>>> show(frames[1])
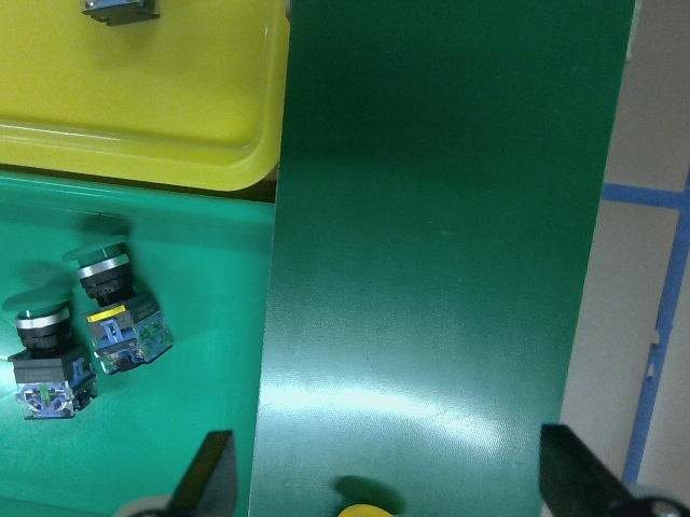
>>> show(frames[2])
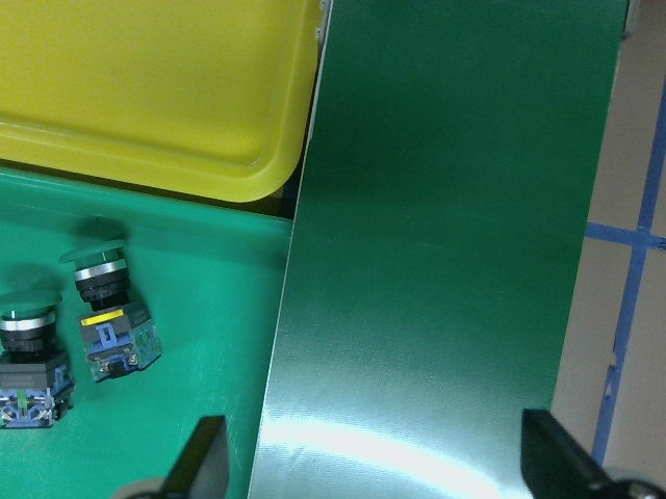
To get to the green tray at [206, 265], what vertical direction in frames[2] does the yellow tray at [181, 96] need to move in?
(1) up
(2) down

2

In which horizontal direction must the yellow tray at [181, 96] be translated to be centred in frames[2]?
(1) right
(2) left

1

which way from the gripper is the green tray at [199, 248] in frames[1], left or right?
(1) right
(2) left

2

